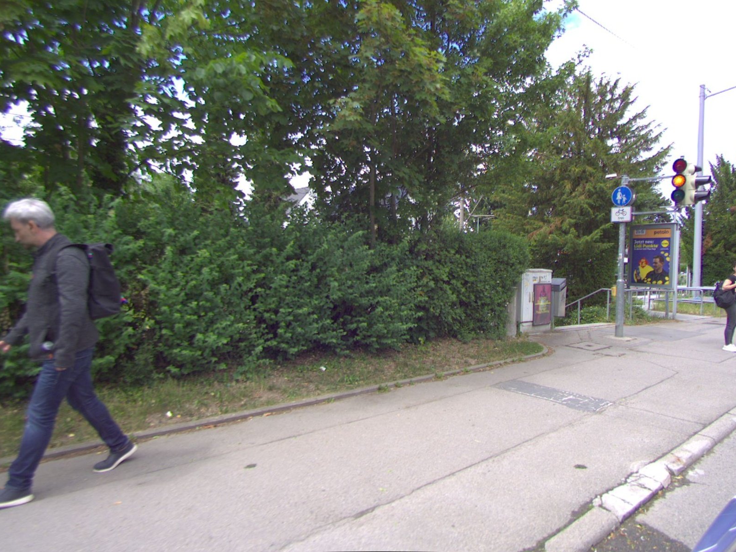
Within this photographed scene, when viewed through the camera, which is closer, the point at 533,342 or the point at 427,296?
the point at 427,296

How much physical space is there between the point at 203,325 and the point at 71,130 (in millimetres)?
2726

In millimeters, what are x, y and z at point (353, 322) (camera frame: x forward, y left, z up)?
(6468, 205, -637)

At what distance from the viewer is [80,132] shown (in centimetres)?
544

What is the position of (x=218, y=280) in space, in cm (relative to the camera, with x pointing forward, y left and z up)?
(528, 171, -5)

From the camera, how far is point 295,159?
5.37 meters

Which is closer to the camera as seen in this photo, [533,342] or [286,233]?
[286,233]

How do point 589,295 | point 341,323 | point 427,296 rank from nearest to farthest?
point 341,323, point 427,296, point 589,295

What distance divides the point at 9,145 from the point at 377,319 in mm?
5076

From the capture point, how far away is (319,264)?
605 cm

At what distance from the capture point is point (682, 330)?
10872mm

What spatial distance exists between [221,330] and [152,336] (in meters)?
0.74

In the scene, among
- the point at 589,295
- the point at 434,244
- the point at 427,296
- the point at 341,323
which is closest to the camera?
the point at 341,323

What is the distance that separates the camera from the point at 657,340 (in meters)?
9.27

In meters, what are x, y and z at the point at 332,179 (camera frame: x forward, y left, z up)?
(7.40, 0.58, 1.51)

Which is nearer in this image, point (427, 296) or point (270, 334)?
point (270, 334)

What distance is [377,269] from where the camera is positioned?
7503 millimetres

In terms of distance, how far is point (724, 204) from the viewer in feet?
66.1

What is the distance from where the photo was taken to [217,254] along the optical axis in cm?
516

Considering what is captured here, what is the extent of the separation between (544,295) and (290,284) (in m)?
6.25

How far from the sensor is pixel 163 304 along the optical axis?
481cm

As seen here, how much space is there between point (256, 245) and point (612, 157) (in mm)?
11559

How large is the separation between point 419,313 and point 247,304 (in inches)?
96.9
